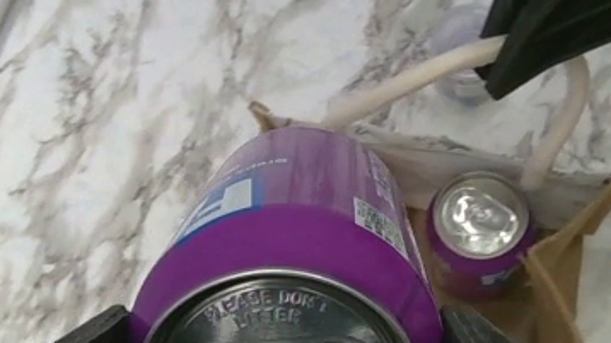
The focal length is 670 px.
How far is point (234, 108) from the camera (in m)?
0.577
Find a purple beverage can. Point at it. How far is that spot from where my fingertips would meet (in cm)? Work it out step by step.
Where the fingertips would meet: pixel (287, 322), depth ≈ 14.9 cm
Purple beverage can: pixel (289, 328), depth ≈ 11.9 cm
Forward = object depth − fingertip depth = 11.9 − 14.9 = -3.0 cm
Right of the fingertips ≈ 0.2 cm
Down from the fingertips ≈ -0.3 cm
Distance = √(forward² + right² + down²) = √((-3.0)² + 0.2² + (-0.3)²) = 3.0 cm
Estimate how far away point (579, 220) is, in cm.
34.6
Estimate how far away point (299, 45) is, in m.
0.583
